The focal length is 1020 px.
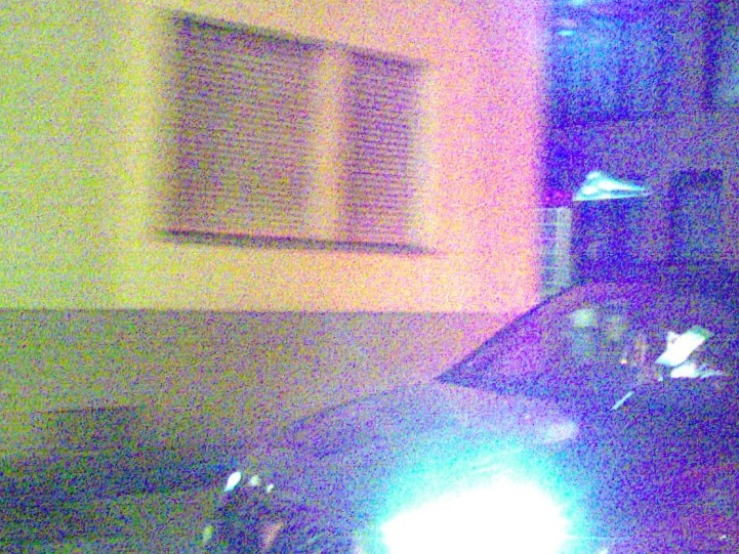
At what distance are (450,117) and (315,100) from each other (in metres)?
1.27

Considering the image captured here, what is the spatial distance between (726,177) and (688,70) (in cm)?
287

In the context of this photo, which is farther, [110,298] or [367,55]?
[367,55]

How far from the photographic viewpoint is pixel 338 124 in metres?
8.81

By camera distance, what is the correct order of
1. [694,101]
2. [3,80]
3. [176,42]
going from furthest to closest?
[694,101] → [176,42] → [3,80]

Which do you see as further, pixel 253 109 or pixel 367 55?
pixel 367 55

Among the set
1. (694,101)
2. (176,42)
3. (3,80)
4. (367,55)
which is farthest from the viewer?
(694,101)

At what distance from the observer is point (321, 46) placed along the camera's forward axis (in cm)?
879

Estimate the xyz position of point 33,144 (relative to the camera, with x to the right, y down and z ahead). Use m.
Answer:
(-2.25, -0.87, 7.45)

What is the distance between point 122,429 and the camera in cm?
779

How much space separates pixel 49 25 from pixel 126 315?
201cm

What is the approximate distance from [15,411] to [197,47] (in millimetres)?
2939

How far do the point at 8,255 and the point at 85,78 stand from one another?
4.27ft

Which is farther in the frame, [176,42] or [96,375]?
[176,42]

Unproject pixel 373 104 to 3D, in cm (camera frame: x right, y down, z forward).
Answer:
(7, -146, 906)

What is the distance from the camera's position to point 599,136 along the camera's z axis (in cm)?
2645

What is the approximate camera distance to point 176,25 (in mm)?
8185

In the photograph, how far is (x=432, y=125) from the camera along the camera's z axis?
9188 millimetres

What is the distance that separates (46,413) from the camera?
746 cm

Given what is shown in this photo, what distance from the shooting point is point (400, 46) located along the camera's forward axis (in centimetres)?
894

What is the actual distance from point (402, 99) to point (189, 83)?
1.94 metres

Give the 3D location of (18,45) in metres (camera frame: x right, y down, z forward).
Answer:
(-2.33, -1.51, 7.38)

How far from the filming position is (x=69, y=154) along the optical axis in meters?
7.57
